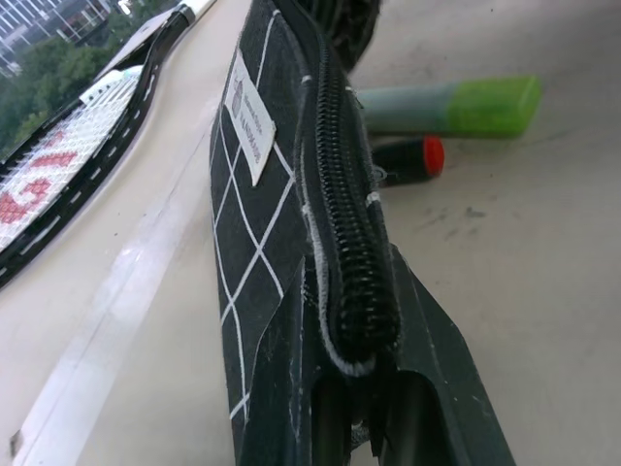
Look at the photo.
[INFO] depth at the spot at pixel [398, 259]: 8 cm
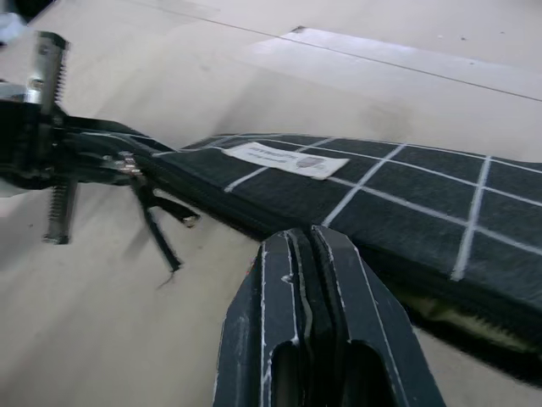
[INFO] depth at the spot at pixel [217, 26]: 34 cm
